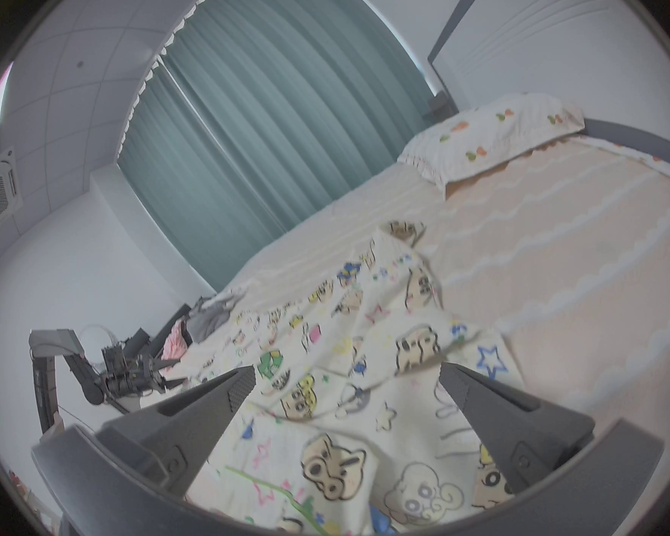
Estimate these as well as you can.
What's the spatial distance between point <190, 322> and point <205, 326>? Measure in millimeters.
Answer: 83 mm
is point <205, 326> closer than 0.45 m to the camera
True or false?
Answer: False
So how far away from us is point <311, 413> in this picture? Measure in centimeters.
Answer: 16.3 cm
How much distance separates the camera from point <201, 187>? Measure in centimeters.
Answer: 169.7 cm
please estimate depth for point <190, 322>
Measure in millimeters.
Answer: 663 mm
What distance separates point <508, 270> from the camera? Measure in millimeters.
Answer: 150 mm
